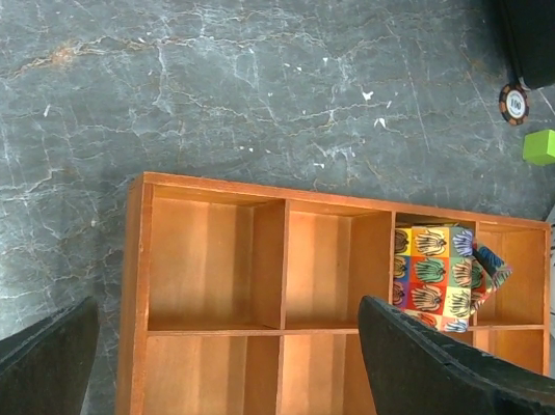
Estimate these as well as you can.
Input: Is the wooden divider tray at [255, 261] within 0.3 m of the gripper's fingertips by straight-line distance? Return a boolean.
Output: true
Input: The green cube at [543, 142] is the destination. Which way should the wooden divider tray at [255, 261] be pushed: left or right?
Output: right
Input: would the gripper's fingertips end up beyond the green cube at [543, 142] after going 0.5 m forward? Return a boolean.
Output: true
